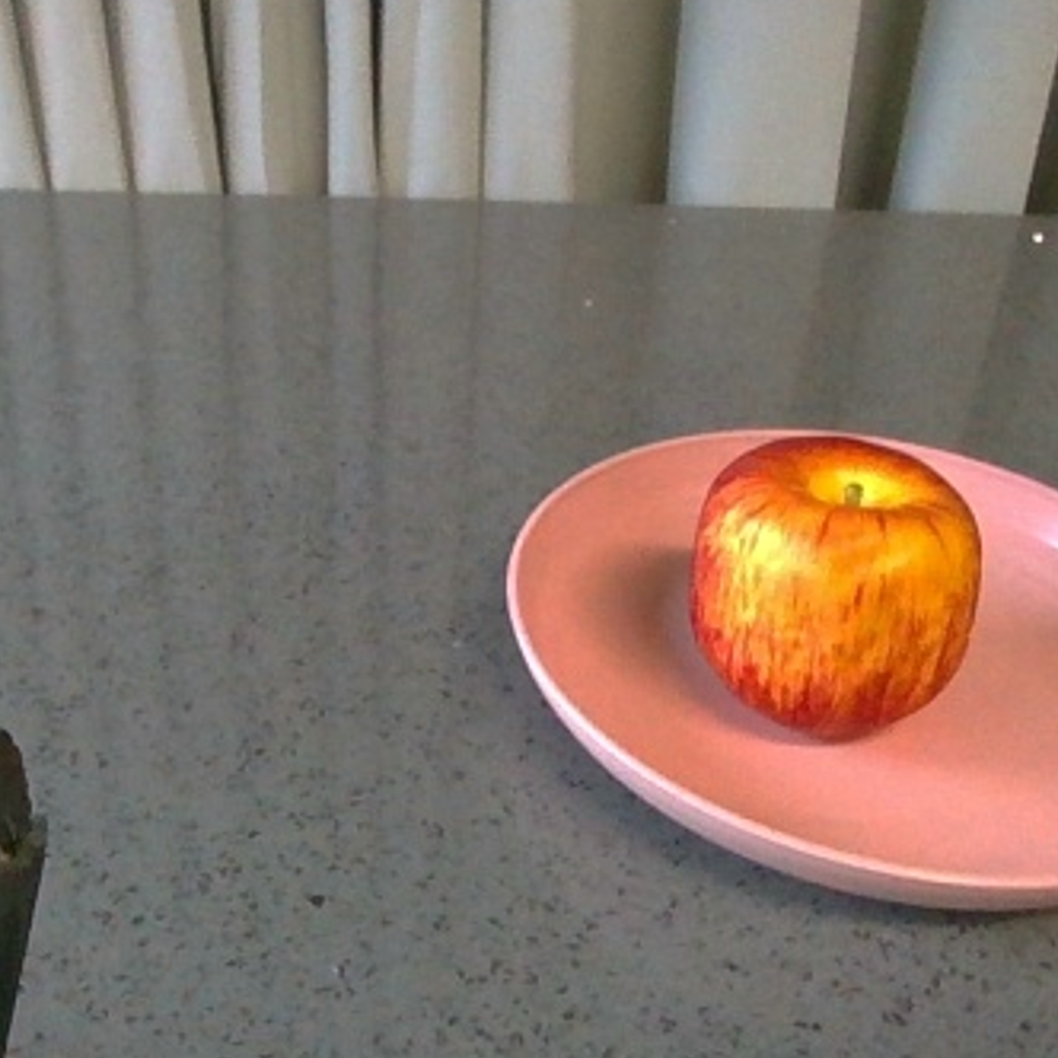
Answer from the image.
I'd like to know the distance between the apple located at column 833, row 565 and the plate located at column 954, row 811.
3 inches
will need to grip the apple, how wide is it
3 inches
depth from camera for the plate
12 inches
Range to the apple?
11 inches
